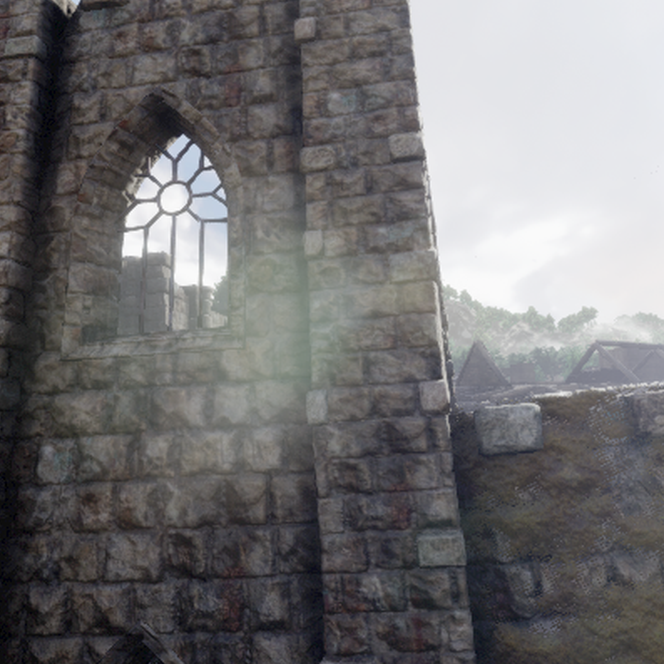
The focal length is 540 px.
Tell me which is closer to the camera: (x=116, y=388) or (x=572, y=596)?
(x=572, y=596)

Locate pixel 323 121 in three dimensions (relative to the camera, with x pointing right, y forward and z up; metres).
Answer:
(-0.08, 5.83, 2.36)

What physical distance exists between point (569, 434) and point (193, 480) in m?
3.81

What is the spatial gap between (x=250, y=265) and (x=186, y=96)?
2.41 m

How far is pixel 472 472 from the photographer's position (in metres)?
5.22

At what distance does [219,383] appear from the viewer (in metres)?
5.89

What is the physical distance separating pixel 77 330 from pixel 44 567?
247 cm

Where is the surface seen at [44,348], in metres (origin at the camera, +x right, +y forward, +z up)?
(-3.21, 6.37, -0.16)

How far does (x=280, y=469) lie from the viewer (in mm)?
5610

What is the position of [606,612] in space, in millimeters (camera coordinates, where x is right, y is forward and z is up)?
(2482, 4794, -2510)

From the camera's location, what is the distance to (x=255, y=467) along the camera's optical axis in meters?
5.66

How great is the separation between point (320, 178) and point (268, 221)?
0.82m

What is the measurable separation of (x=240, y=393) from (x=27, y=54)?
5.08m

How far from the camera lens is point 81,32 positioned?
7.16 meters

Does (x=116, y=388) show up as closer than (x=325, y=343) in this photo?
No

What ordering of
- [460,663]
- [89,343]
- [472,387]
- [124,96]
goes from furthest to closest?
[472,387] > [124,96] > [89,343] > [460,663]

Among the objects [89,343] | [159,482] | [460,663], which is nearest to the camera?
[460,663]

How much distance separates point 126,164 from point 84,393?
2.87 meters

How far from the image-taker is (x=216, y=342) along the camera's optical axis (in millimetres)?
6023

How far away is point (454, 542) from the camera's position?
4840 mm

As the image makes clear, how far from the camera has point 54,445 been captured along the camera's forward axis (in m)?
6.14

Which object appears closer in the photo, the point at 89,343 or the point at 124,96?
the point at 89,343

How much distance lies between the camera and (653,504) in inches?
191
